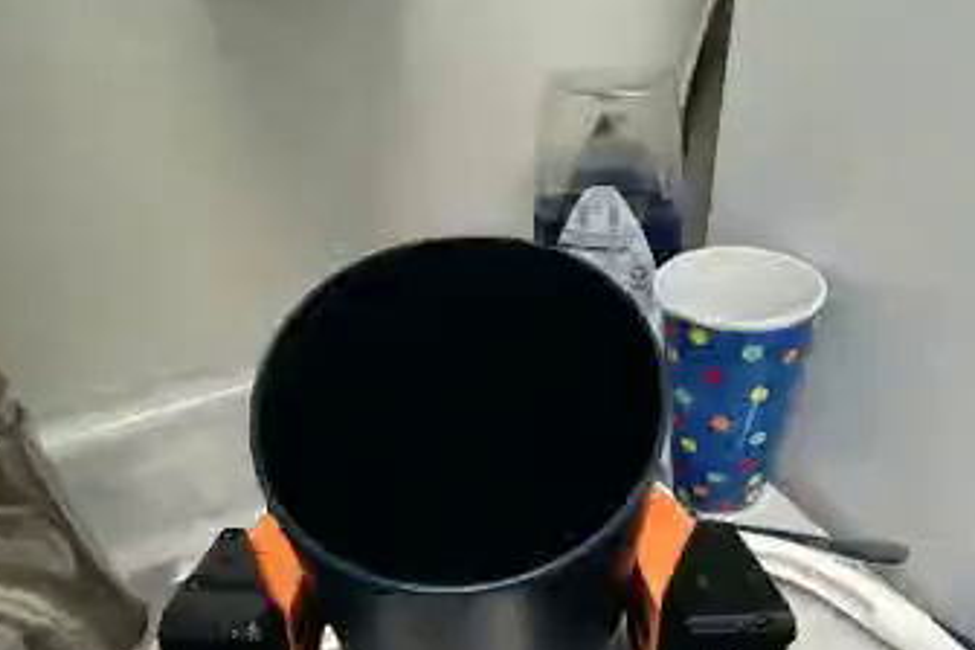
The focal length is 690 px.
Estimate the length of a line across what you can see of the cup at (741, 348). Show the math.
Actual size: about 15.1 cm
Edge pixels: (741, 248), (741, 506)
Size in pixels = 506 - 248 = 258 px
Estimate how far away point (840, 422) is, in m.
0.38
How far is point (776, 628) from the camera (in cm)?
11.9
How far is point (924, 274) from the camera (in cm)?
30.9
